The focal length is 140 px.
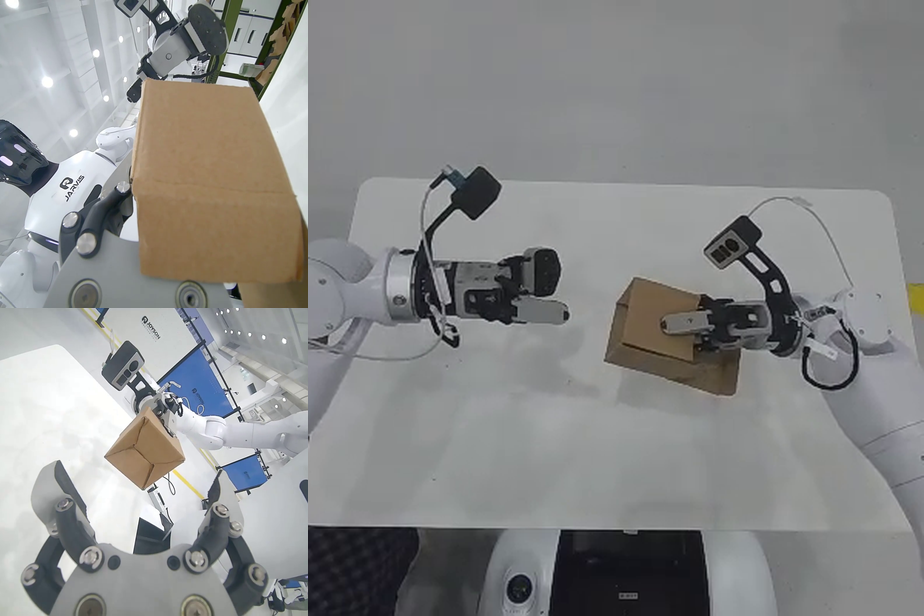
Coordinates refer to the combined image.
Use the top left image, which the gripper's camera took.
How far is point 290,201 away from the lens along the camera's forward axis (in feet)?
0.185

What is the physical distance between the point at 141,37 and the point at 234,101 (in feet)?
23.109

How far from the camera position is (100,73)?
4320mm

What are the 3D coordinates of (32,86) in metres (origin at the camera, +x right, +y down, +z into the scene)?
(-2.901, -1.602, 2.895)

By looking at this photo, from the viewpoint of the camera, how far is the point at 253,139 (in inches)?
2.90

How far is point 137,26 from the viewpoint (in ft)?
16.031

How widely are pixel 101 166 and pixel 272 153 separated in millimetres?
410

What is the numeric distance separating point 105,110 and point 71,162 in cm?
502.0

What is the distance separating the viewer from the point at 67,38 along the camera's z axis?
312.9 centimetres

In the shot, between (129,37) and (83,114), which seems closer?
(83,114)

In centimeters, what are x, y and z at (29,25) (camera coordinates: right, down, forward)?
(-270.3, -281.7, 241.4)

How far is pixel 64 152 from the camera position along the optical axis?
4.074m

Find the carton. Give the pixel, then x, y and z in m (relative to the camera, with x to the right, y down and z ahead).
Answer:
[205, 175], at (0.022, 0.009, 0.063)

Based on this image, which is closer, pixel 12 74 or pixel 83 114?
pixel 12 74

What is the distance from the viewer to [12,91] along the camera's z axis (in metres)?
2.558

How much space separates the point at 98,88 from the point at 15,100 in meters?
2.368

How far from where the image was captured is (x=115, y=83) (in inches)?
190.41

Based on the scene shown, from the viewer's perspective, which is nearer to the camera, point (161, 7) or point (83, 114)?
point (161, 7)
